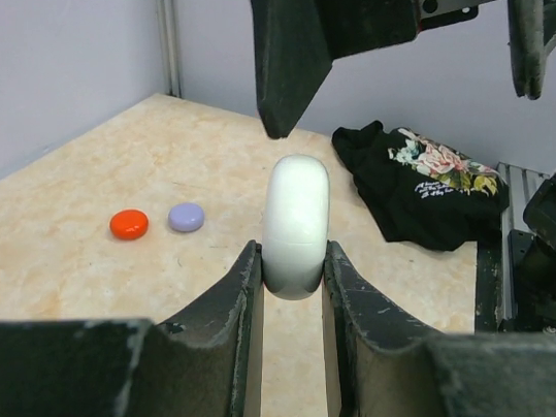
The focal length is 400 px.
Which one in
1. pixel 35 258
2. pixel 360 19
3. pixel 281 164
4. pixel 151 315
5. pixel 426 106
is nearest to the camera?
pixel 281 164

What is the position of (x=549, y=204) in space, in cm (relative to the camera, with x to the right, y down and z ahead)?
(30.4, -0.4, 43.6)

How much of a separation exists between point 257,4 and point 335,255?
85 mm

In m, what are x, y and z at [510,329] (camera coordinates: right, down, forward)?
(0.269, 0.141, 0.457)

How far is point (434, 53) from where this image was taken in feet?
2.27

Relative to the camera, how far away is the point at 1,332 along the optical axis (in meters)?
0.04

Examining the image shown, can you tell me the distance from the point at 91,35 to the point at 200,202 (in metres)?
0.38

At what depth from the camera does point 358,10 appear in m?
0.17

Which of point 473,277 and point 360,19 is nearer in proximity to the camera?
point 360,19

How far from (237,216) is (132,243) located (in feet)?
0.49

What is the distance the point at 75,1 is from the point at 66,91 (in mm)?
147

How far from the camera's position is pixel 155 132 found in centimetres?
77.3

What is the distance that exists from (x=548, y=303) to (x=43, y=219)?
0.67 meters

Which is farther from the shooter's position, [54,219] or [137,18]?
[137,18]

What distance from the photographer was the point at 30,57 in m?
0.62

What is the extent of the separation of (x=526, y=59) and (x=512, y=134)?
735mm

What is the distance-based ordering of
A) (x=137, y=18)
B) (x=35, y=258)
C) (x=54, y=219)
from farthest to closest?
(x=137, y=18), (x=54, y=219), (x=35, y=258)

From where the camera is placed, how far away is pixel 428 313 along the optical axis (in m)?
0.47

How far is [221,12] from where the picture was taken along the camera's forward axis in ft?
2.66

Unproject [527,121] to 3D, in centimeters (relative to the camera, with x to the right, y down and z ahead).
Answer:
(44.4, -15.5, 69.2)

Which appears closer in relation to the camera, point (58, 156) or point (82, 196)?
point (82, 196)

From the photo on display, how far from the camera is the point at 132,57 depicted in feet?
2.69

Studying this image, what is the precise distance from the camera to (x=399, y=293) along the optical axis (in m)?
0.50
